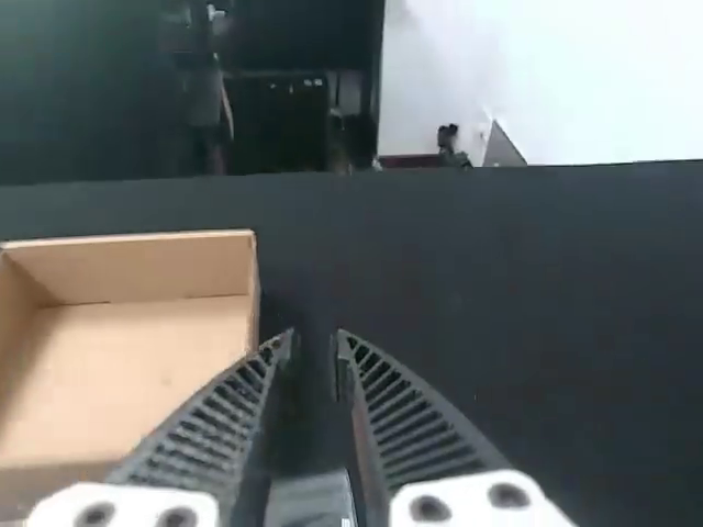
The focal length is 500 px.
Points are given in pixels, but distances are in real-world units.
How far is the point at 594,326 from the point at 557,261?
5.9 centimetres

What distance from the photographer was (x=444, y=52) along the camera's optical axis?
1.565 metres

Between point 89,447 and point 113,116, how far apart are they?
2.066 feet

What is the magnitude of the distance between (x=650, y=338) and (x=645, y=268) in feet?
0.206

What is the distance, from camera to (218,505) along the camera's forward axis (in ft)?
0.250

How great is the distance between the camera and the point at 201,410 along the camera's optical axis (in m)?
0.099

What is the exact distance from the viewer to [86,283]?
32.2cm

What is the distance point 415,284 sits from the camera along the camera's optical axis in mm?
331

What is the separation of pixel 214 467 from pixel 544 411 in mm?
215

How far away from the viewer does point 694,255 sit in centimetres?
33.5

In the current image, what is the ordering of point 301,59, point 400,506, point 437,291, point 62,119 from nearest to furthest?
point 400,506
point 437,291
point 62,119
point 301,59

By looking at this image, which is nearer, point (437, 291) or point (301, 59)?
point (437, 291)

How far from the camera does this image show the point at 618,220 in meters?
0.369

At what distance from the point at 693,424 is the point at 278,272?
25.5cm

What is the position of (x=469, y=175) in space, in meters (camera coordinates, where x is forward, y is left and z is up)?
(0.433, -0.109, 0.073)

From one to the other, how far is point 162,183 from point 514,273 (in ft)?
1.021

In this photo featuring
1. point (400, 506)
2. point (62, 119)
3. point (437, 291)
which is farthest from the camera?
point (62, 119)

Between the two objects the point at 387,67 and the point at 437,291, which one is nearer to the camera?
the point at 437,291

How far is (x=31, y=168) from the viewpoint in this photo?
30.12 inches

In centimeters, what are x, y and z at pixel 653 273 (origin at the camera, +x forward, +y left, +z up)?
(32.3, -19.9, -0.9)

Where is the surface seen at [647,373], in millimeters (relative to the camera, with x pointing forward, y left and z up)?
(268, -162, -61)

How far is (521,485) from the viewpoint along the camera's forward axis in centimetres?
7.8

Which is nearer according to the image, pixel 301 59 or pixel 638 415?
pixel 638 415
